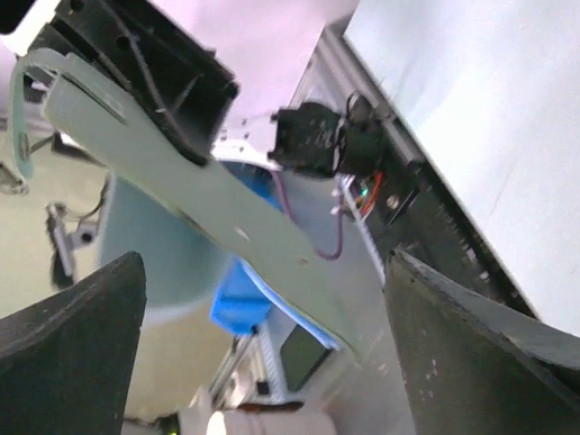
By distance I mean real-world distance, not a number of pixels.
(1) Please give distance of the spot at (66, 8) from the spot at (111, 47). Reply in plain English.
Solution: Around 0.032 m, point to point.
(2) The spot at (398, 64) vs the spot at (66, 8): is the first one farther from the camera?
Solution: yes
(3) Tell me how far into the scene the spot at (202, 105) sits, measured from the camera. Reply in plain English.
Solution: The spot at (202, 105) sits about 0.263 m away.
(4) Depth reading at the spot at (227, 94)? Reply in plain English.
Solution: 0.276 m.
